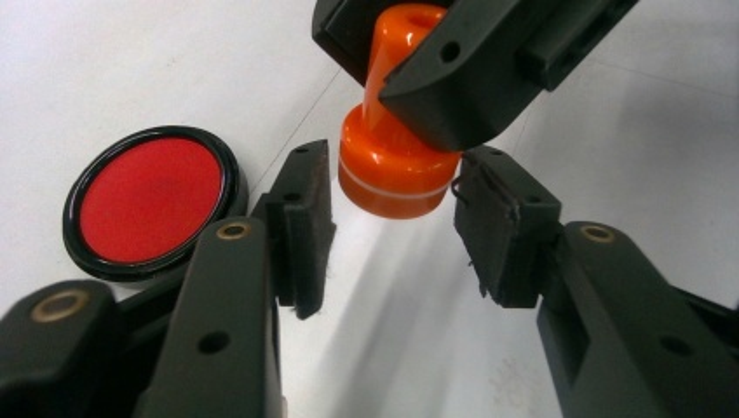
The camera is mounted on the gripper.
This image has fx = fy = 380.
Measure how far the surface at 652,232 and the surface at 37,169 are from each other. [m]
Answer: 0.261
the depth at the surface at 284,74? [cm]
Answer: 19.0
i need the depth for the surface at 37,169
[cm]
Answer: 17.2
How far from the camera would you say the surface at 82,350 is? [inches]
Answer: 1.7
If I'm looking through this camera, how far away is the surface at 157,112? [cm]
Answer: 18.4
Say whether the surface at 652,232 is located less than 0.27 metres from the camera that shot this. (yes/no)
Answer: Yes.
